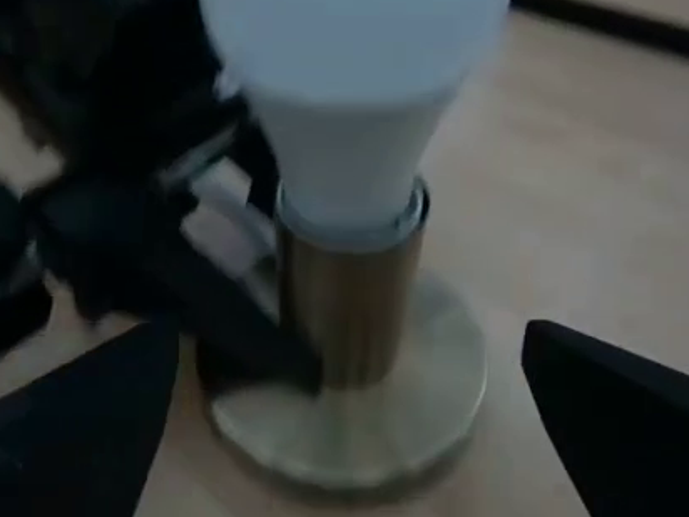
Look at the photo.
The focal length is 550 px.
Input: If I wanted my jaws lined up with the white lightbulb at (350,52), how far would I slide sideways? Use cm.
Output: I need to move sideways to line up with the white lightbulb at (350,52), and the move is 0.2 cm to the left.
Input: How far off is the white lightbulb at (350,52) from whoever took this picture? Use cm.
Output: The white lightbulb at (350,52) lies at roughly 10.0 cm from the camera.
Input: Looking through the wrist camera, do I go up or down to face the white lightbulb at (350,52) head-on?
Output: Per the wrist feed, pointing the jaws at the white lightbulb at (350,52) needs a move up.
